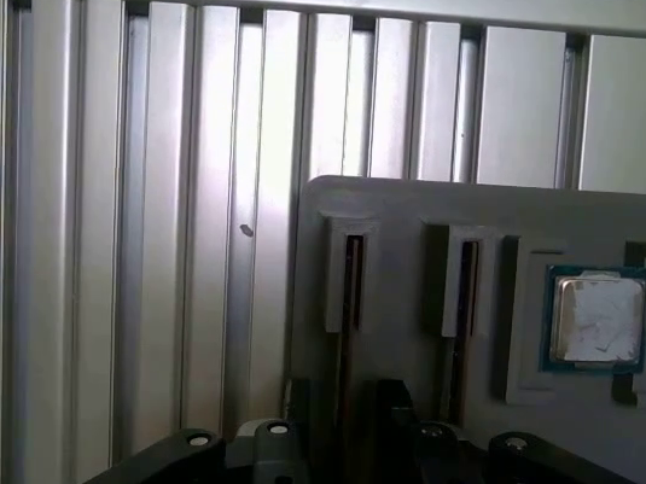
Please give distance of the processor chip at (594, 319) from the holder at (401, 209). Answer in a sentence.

The vector from the processor chip at (594, 319) to the holder at (401, 209) has a length of 0.07 m.

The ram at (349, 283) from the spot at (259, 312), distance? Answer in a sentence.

A string stretched from the ram at (349, 283) to the spot at (259, 312) would measure 0.04 m.

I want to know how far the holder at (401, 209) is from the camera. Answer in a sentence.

The distance from the camera to the holder at (401, 209) is 0.17 m.

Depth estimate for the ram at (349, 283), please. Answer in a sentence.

The depth of the ram at (349, 283) is 0.15 m.

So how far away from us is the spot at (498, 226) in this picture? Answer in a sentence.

The spot at (498, 226) has a depth from the camera of 0.17 m.

